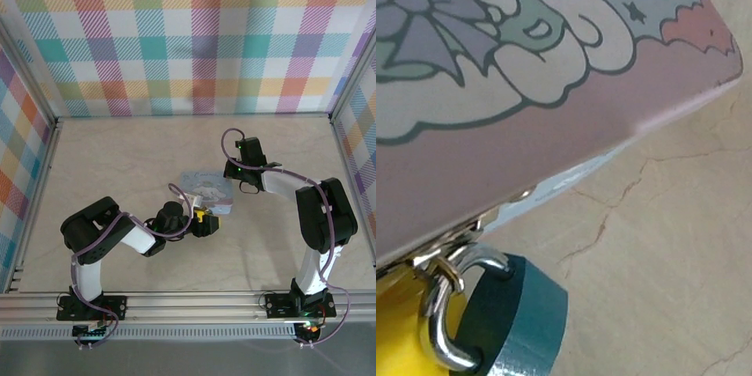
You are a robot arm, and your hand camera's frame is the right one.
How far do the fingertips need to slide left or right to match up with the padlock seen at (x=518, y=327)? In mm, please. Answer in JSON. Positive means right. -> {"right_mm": -18}
